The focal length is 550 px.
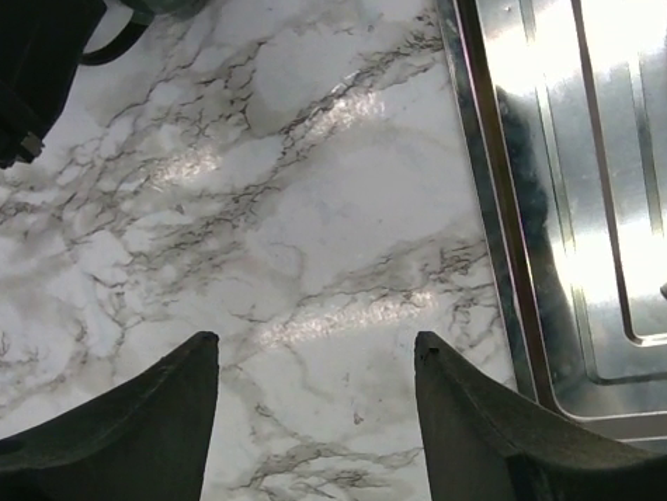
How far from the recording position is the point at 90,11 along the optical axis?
261mm

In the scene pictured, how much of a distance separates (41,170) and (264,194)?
16.9 cm

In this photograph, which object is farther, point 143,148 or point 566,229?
point 143,148

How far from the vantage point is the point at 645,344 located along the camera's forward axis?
304 millimetres

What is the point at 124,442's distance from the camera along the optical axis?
82 mm

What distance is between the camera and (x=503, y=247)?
0.311 metres

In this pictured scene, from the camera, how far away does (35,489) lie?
0.192 feet

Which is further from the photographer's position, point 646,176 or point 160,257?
point 160,257

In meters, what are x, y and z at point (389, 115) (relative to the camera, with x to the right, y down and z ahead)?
(0.032, -0.076, 0.314)

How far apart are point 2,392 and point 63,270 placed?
14.1 cm

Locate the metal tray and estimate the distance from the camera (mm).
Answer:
(544, 185), 298 mm

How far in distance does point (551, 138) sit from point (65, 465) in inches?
11.14

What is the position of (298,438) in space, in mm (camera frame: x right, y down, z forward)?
(-25, 133, 386)

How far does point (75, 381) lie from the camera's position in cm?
43.0

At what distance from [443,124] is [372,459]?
22.6 centimetres

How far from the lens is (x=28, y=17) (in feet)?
0.758

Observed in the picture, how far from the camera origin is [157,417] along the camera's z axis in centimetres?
9.7

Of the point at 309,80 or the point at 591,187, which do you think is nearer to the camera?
the point at 591,187
